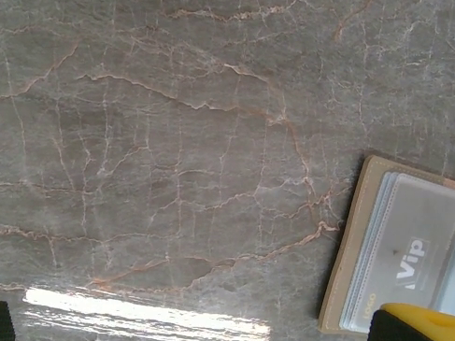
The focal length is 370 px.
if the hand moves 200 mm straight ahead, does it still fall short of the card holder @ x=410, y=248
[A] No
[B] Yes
[A] No

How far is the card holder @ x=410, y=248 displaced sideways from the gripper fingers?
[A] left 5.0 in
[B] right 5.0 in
[B] right 5.0 in

